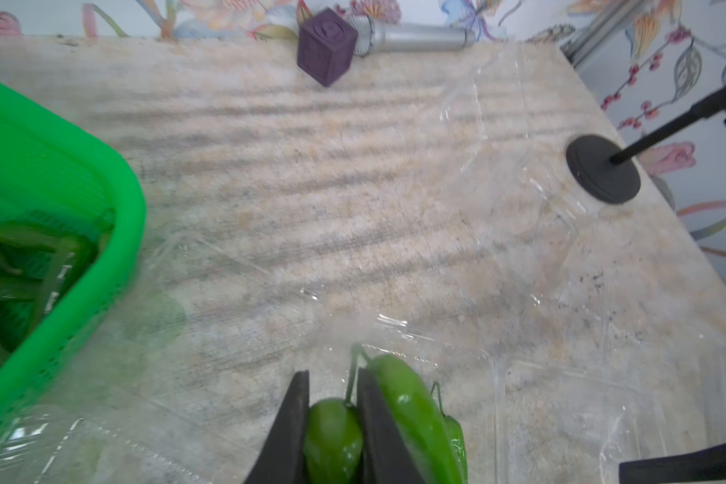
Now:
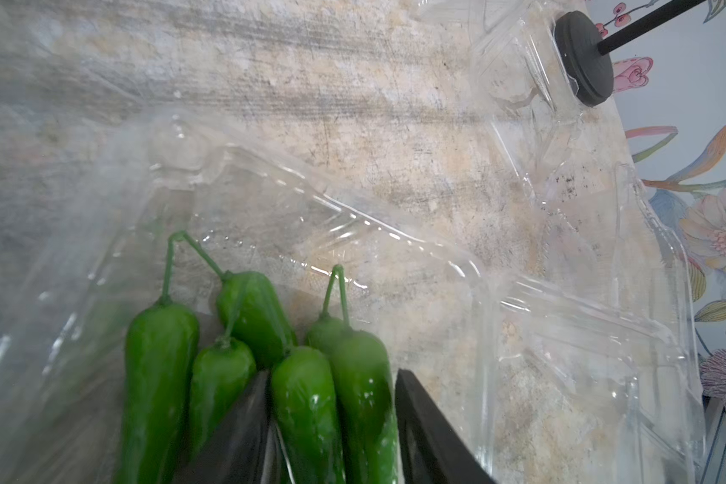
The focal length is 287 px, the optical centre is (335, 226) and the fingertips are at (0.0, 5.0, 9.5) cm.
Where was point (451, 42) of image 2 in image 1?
[467, 204]
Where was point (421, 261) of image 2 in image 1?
[455, 356]
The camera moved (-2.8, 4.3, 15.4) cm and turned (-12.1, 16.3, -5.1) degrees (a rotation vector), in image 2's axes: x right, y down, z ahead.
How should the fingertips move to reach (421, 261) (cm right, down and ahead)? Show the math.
Same point in image 1: (455, 356)
Lens distortion: small
With the camera's turn undone = (455, 356) rotated by (12.1, -16.3, 5.1) degrees = (355, 288)
Parallax in x = 355 - 421 = -66 px
Pixels from centre = 355 - 335 = 20 px
Depth = (focal length * move right - pixels from centre * move ahead) / parallax = (287 * (-2.8) - 20 * 15.4) / (-66) = (-803.6 - 308) / (-66) = -1111.6 / (-66) = 16.8 cm
Right of the camera: about 5.1 cm
Down from the camera: about 1.9 cm
From the fingertips = (right, down, depth) - fingertips = (5.1, 1.9, 16.8) - (0.0, 5.0, 9.5) = (5.1, -3.1, 7.3) cm
Between the fingers? no
